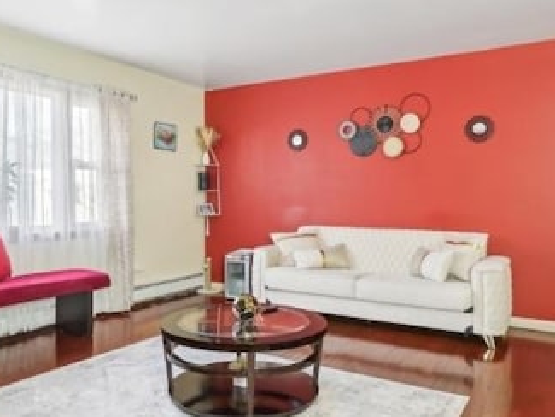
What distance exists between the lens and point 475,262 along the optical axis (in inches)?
165

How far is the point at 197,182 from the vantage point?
6130mm

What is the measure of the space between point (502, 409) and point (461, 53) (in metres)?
3.29

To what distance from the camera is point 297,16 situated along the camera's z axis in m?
3.77

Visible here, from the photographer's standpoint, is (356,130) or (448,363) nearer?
(448,363)

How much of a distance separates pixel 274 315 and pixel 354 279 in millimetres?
1480

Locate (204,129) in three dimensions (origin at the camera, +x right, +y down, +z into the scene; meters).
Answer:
(-0.92, -0.98, 6.09)

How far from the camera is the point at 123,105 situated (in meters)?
4.95

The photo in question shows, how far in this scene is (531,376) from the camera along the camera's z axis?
10.9 ft

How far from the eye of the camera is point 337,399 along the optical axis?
2.84 meters

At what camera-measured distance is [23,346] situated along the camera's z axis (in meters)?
3.80

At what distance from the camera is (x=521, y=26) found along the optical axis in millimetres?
4068

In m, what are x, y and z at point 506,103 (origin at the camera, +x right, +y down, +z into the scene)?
(2.07, -0.96, 4.61)

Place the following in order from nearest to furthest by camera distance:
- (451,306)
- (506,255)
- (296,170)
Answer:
(451,306) < (506,255) < (296,170)

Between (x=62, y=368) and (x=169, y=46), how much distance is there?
2.85m

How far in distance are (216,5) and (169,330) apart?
7.47 ft

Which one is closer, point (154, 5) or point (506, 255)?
point (154, 5)

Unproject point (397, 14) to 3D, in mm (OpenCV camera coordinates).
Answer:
(886, -1454, 3768)

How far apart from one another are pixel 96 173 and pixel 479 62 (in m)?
3.77

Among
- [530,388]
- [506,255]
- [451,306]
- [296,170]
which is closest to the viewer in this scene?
[530,388]

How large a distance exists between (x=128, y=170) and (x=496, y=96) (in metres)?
3.59

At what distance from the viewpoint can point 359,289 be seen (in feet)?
14.2

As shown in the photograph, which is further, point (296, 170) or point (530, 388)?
point (296, 170)
